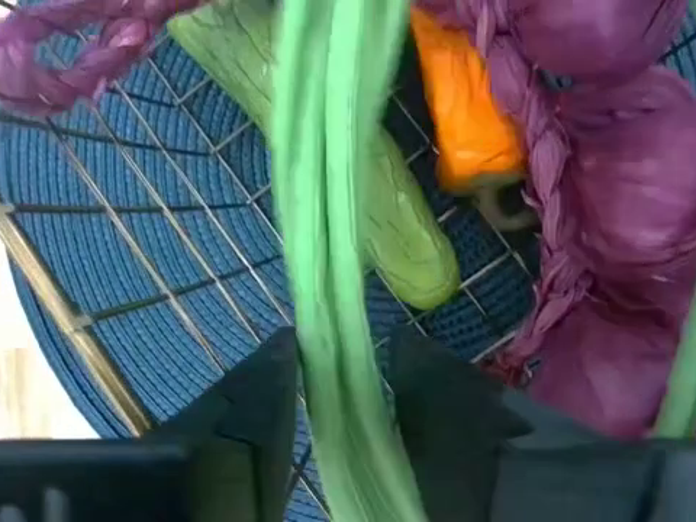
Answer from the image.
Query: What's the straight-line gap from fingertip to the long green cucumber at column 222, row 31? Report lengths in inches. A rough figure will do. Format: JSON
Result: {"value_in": 5}
